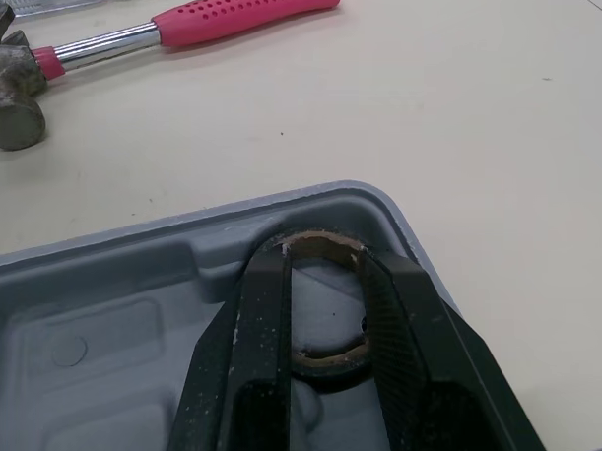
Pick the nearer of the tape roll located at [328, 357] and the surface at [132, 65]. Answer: tape roll located at [328, 357]
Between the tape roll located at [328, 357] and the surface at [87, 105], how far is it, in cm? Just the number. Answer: 14.6
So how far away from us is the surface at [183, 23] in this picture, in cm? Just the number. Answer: 17.6
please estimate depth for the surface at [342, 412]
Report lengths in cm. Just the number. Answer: 8.8
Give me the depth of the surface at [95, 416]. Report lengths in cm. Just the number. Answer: 9.0
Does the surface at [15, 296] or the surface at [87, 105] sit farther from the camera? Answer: surface at [87, 105]
